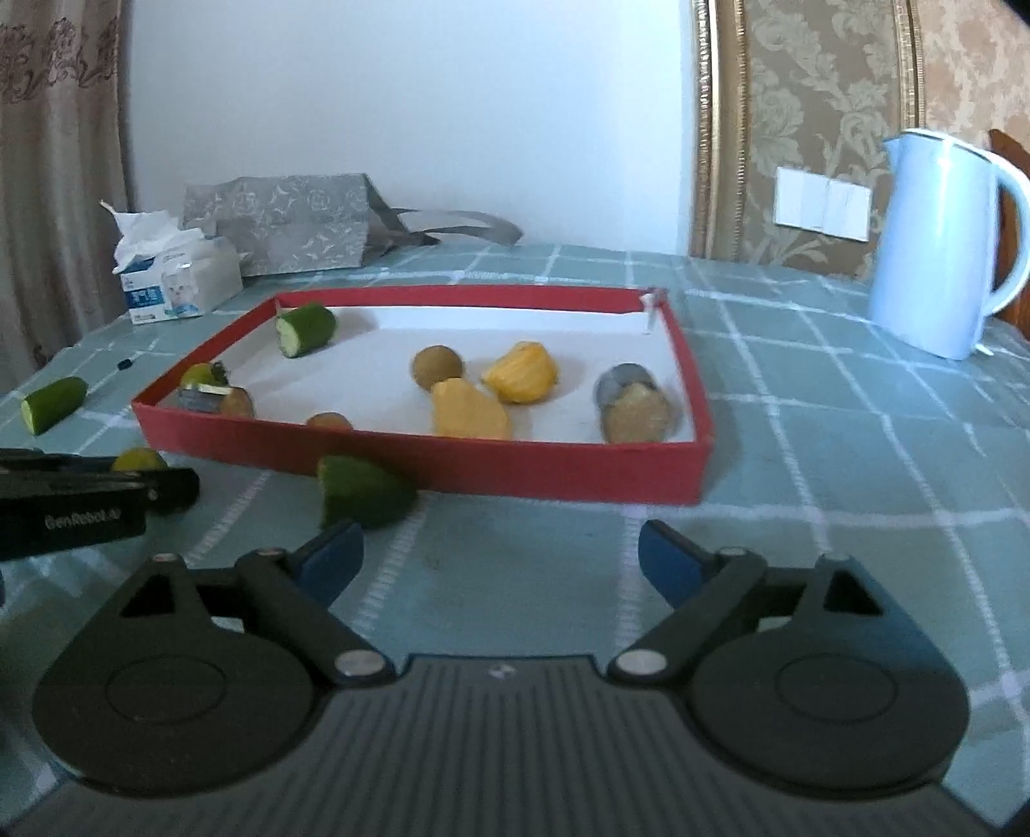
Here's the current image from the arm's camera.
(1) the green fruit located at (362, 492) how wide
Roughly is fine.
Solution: 28 mm
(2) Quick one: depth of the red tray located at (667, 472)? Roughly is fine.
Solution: 190 mm
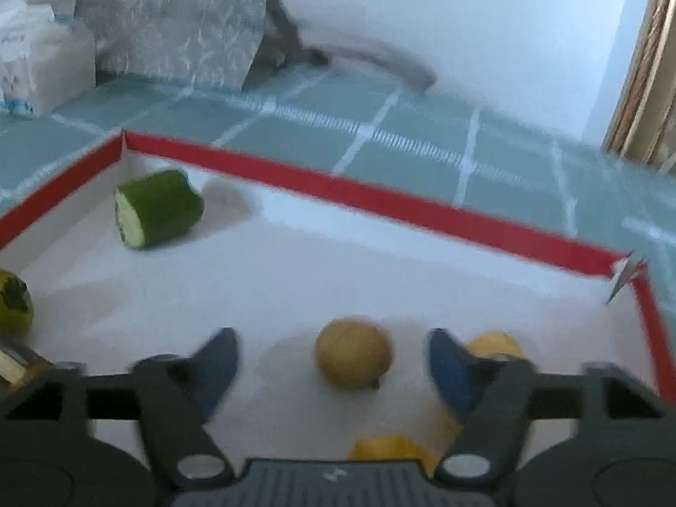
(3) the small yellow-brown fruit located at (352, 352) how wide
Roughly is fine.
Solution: 30 mm
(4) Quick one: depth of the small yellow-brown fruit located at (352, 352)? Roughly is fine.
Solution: 162 mm
